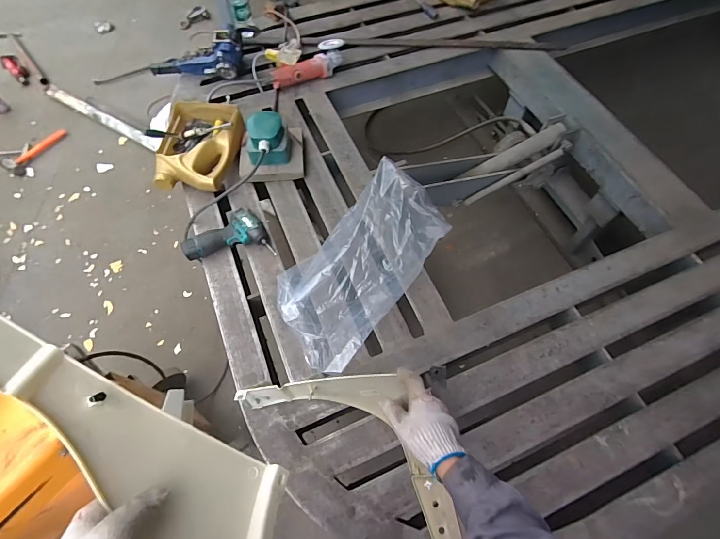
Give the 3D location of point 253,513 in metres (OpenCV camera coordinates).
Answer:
(-0.126, 0.288, 0.435)

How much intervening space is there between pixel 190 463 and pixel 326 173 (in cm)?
88.5

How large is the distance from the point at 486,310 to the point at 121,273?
57.84 inches

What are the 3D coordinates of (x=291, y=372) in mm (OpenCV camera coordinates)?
(-158, 238, 854)

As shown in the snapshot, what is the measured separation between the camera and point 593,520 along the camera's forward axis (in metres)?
0.737

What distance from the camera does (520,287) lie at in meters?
1.620

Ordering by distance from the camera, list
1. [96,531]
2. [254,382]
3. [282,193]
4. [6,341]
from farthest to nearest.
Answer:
[282,193], [254,382], [6,341], [96,531]

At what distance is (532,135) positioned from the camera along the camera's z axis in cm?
125.6

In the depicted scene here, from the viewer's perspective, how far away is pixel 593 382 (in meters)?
0.857

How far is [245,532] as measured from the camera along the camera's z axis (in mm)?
419

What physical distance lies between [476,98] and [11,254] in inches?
87.34

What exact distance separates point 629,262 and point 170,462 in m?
1.142

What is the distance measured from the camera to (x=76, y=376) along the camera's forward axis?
1.224 ft

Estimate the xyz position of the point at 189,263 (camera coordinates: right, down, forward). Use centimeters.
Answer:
(-71.8, -2.4, 155.6)

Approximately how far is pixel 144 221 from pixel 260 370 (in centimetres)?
120.3

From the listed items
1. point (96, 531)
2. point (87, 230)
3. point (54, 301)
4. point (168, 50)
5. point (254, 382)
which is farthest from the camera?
point (168, 50)

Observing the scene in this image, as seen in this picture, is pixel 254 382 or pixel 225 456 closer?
pixel 225 456

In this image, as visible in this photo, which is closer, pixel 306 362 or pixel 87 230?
pixel 306 362

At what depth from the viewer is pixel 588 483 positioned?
761 mm

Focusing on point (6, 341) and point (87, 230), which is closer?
point (6, 341)

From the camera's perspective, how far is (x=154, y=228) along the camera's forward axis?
1669 millimetres

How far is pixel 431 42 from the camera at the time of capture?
1416 mm

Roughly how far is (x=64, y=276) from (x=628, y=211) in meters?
2.140
